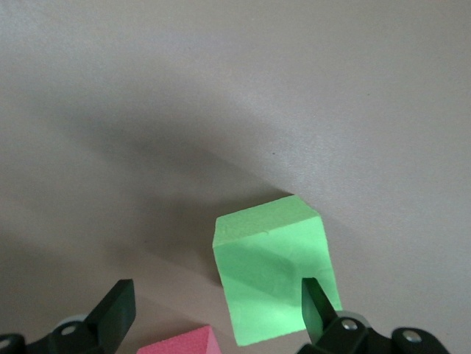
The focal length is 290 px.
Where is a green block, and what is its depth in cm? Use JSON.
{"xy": [270, 245], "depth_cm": 14.6}
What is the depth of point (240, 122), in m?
0.198
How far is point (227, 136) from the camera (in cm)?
19.9
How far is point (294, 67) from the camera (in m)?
0.194
